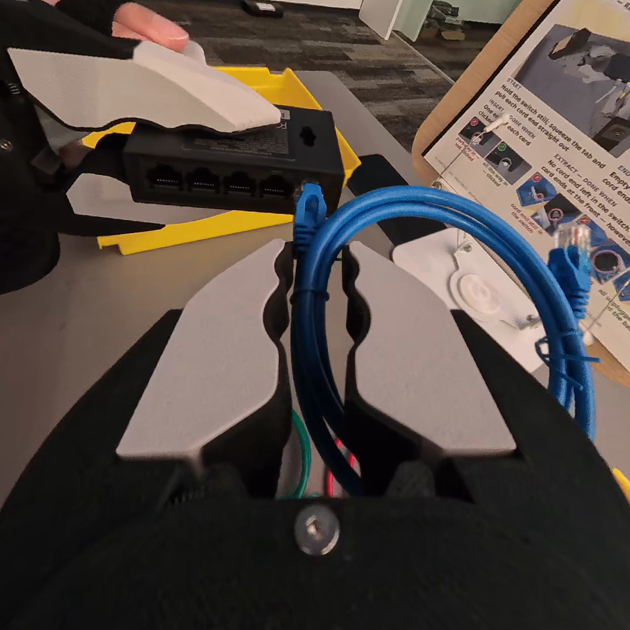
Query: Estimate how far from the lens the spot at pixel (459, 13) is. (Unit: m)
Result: 3.46 m
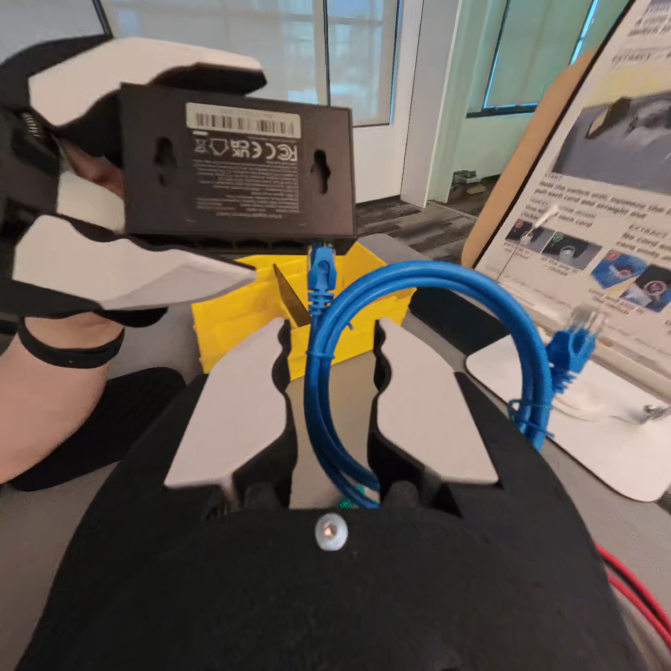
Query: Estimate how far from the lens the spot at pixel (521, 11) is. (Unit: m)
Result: 3.00 m
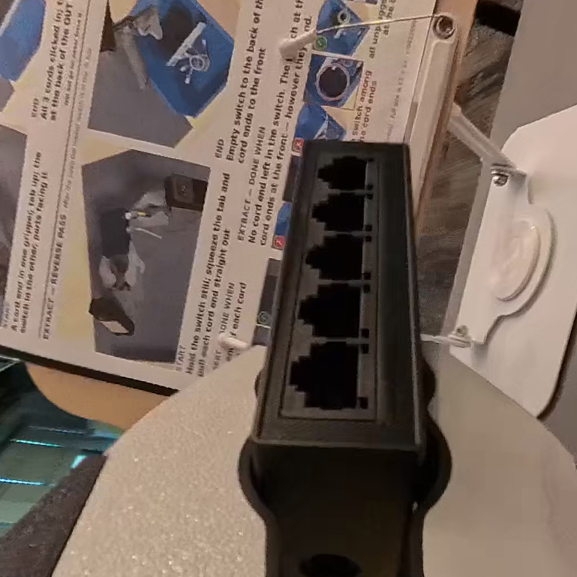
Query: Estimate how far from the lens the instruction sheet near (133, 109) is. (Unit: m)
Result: 0.40 m
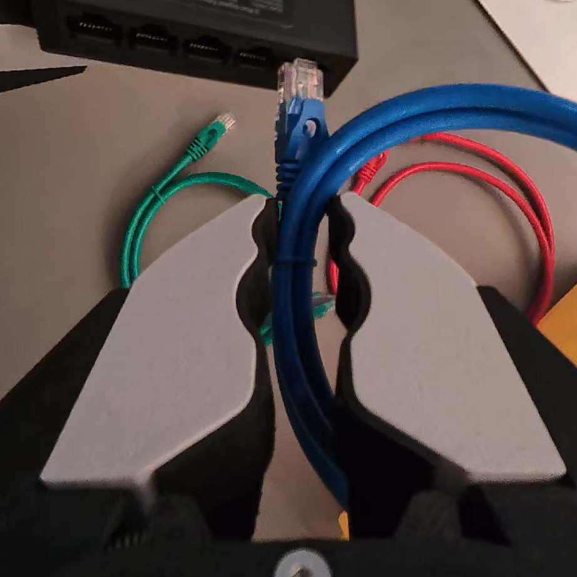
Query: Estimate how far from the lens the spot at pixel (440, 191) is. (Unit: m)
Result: 0.35 m
